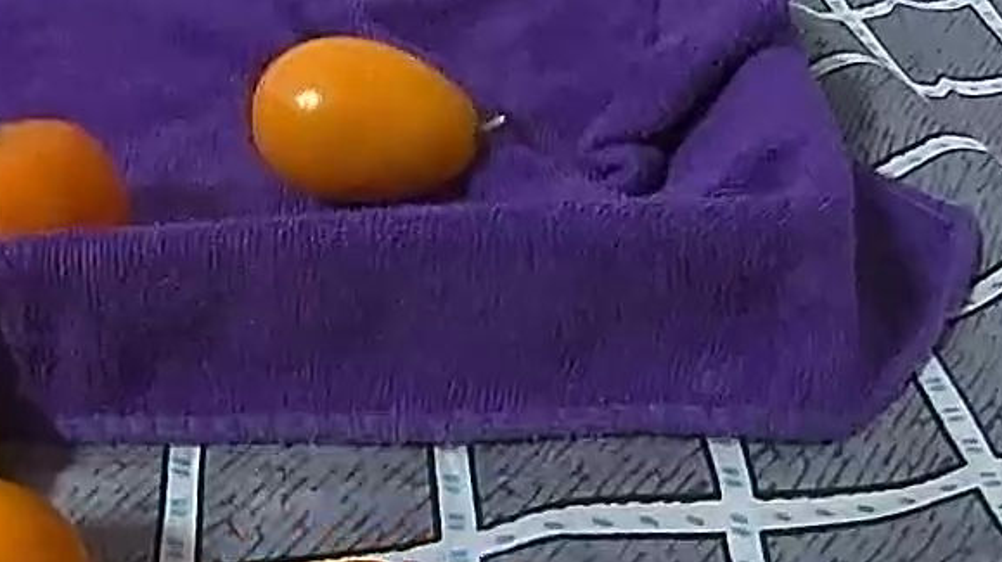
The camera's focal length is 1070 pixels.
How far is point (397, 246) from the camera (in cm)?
14.7
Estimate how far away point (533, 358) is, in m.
0.155
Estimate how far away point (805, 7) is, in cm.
25.0
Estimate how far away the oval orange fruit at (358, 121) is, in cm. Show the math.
Real span ≈ 4.3 cm
Edge pixels: (248, 121), (481, 121)
Apparent span = 481 − 248 = 233 px
Distance = focal length × real span / apparent span = 1070 × 4.3 / 233 = 19.7 cm
